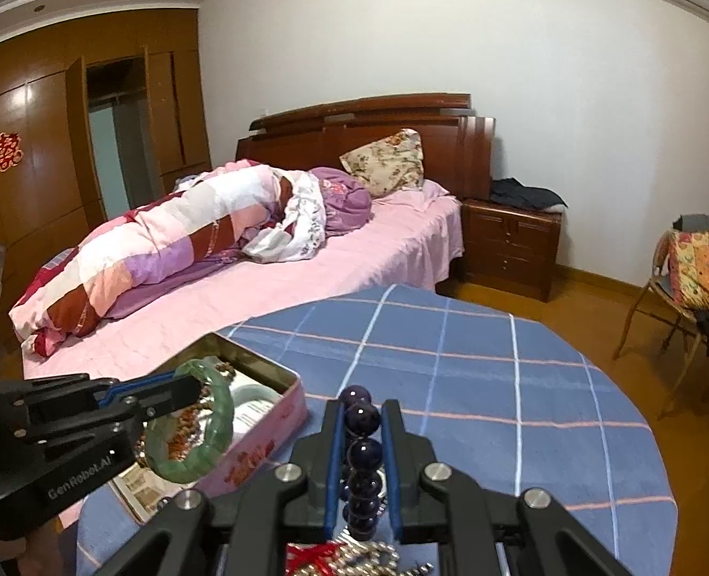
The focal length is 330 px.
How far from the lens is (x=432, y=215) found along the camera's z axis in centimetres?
143.4

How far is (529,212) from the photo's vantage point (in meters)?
1.447

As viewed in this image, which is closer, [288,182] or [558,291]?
[288,182]

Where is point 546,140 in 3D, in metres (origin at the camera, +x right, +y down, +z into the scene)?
(1.084, -0.882, 1.512)

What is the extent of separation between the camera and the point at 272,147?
2307 millimetres

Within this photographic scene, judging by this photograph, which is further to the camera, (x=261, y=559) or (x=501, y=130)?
(x=501, y=130)

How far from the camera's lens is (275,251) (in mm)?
1040

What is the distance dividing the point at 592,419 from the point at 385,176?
157.0cm

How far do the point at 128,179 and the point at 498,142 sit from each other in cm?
339.9

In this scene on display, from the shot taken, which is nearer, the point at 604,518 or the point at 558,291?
the point at 604,518

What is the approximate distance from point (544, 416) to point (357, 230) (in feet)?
3.609

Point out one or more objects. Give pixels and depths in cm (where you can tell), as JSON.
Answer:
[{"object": "tin", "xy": [267, 438], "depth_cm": 25.2}, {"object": "dark purple bead bracelet", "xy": [363, 454]}, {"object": "green bracelet", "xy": [192, 432]}]

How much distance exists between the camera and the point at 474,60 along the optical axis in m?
1.505

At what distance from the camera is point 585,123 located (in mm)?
1331

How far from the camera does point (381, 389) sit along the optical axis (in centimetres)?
32.3

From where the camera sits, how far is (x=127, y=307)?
0.827 metres

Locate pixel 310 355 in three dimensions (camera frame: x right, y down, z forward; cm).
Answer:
(-5.2, 7.9, 37.8)

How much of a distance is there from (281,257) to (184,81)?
276.8 cm
